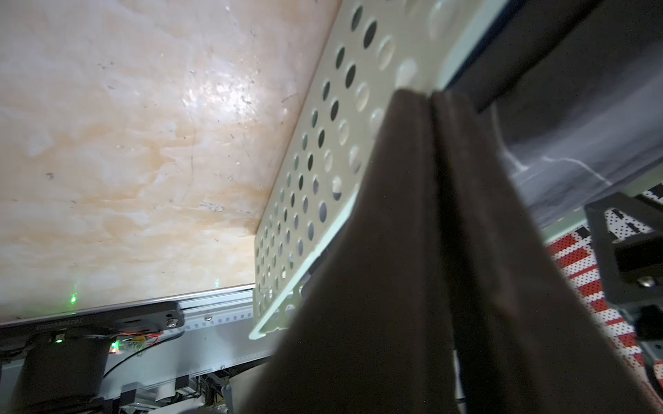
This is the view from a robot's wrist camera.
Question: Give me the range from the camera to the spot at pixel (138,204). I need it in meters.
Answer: Approximately 0.191 m.

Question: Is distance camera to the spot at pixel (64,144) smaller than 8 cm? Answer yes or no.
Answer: No.

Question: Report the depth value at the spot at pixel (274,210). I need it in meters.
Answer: Approximately 0.212 m.

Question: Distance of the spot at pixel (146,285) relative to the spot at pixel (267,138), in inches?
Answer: Approximately 10.2 in.

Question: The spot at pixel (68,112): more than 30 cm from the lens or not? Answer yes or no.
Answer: No.

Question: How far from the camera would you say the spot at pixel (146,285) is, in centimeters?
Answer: Approximately 29.4 cm.

